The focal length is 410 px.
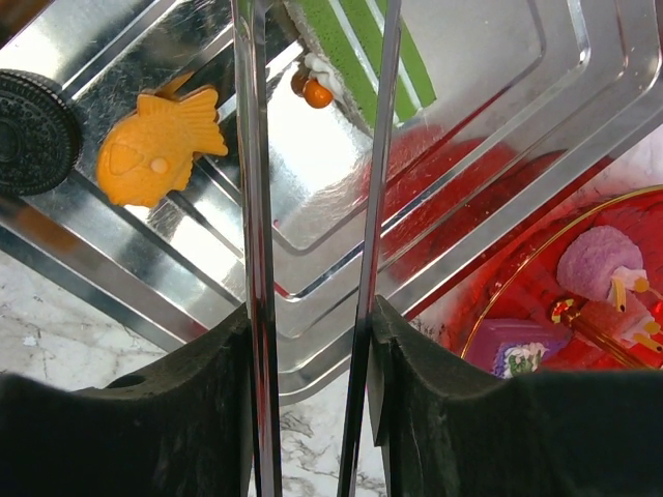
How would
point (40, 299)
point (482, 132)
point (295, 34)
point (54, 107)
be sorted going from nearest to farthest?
1. point (54, 107)
2. point (295, 34)
3. point (40, 299)
4. point (482, 132)

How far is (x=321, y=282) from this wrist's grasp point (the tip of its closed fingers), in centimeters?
9.6

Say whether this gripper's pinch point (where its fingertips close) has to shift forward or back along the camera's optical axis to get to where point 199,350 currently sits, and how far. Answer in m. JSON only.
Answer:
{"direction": "back", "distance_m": 0.058}

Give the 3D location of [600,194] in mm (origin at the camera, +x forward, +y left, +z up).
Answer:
(283, -187, 39)

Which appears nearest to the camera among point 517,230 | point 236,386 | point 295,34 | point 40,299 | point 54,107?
point 236,386

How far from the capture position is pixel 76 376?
0.739 ft

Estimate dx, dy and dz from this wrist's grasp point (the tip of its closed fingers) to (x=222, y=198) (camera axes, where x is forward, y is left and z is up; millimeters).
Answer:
(53, 48, 44)

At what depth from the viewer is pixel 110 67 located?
0.161 m

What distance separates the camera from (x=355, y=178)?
219 millimetres

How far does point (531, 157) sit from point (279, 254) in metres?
0.164

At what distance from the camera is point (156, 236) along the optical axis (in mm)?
201

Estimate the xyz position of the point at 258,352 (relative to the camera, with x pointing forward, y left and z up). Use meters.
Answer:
(0.117, 0.022, -0.029)

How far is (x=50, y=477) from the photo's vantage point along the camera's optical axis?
37 millimetres

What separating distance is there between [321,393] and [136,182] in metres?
0.197

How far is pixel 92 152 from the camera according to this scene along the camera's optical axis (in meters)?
0.174

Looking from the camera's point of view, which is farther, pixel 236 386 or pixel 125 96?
pixel 125 96

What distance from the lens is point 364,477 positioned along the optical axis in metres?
0.367

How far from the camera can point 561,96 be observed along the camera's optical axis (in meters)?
0.234

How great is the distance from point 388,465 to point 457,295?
0.217 meters

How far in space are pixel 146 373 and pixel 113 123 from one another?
0.133m

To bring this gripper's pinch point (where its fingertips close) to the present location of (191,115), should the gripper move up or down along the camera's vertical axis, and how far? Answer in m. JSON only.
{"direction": "up", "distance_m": 0.074}

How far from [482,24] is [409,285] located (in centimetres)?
15.2

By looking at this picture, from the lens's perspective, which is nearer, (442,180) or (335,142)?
(335,142)

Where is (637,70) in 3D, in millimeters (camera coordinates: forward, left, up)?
(241, -182, 107)

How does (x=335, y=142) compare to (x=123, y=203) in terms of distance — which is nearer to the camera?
(x=123, y=203)

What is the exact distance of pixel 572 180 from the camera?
0.255m
